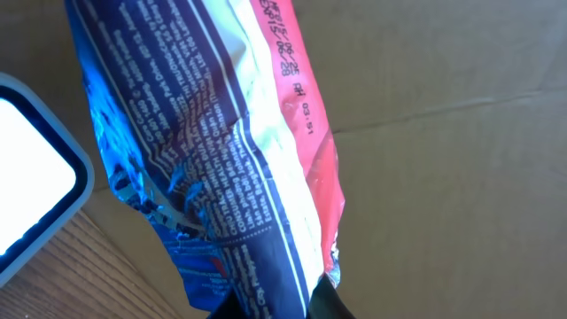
### Need to know the nearer one: the surface at x=446, y=266 or the surface at x=103, y=304.
The surface at x=103, y=304

### What's the range from the camera to the surface at x=266, y=73?
67 mm

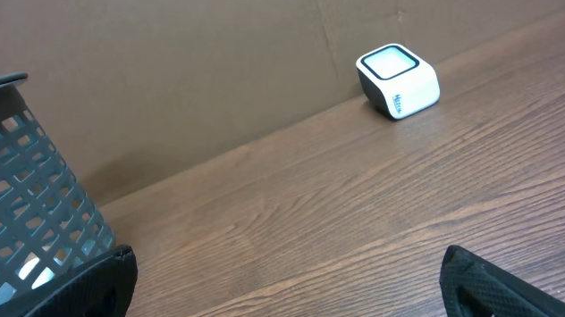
### Need to know the nearer one: the surface at x=240, y=163 or the surface at x=338, y=171.
The surface at x=338, y=171

### What's the range from the camera to the surface at x=12, y=56?
542 mm

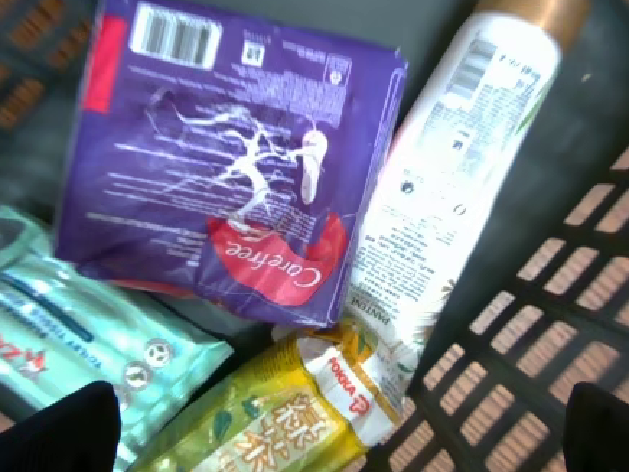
### Need to know the nearer one: the surface at x=452, y=453 or the surface at x=84, y=365.
The surface at x=452, y=453

### What's the range from the camera to the surface at x=244, y=401?
217 mm

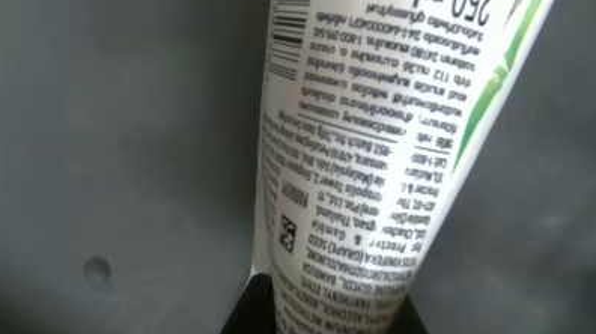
### What's the range from the camera to the surface at x=277, y=333?
80 mm

